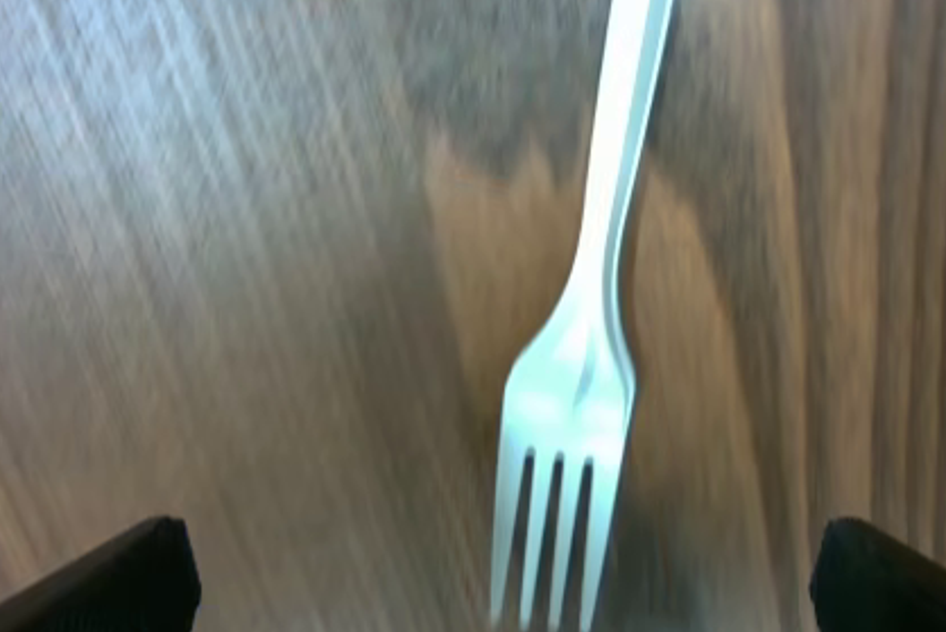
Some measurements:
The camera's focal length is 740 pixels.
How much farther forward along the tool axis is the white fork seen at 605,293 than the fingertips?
2.5 inches
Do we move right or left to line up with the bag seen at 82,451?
not found
